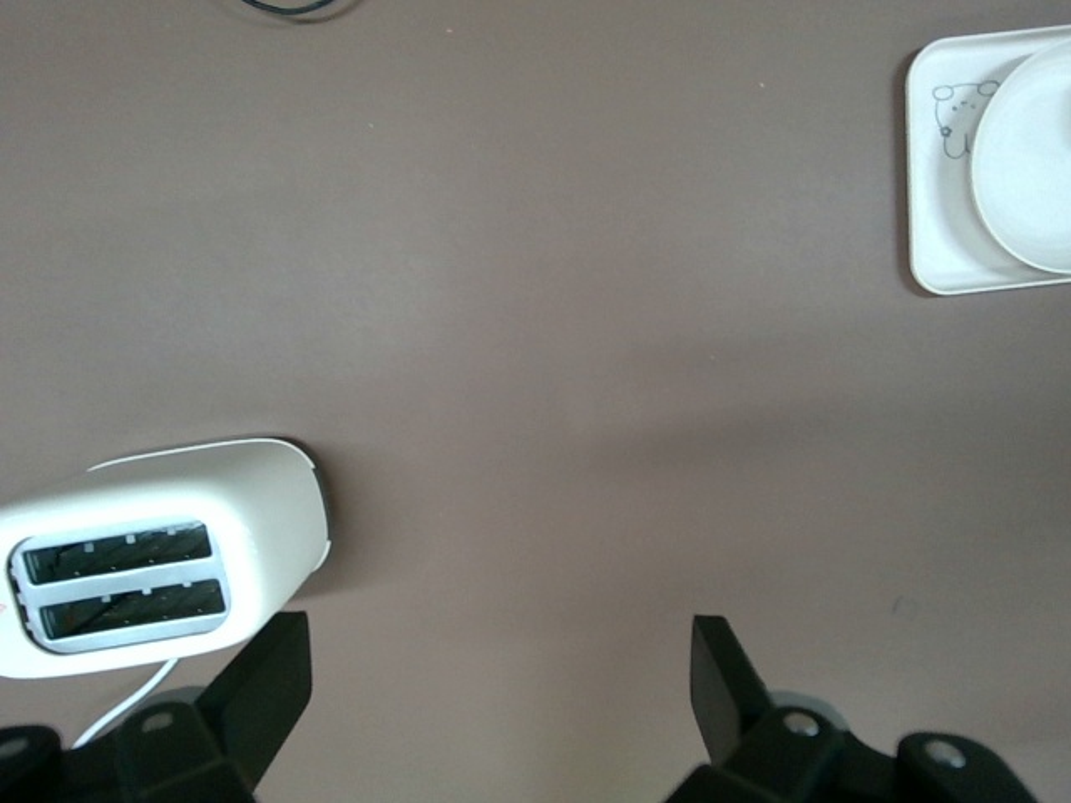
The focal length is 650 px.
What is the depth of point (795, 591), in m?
0.639
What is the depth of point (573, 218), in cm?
57.9
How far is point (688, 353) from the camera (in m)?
0.601
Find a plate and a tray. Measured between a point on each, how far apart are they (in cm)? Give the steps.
Plate: pixel (1030, 159), depth: about 57.9 cm
Tray: pixel (937, 186), depth: about 58.3 cm
Gap in the image plane: about 8.4 cm
Depth gap = 58.3 - 57.9 = 0.4 cm
Straight-line distance = sqrt(gap in the image plane^2 + depth gap^2) = sqrt(8.4^2 + 0.4^2) = 8.4 cm
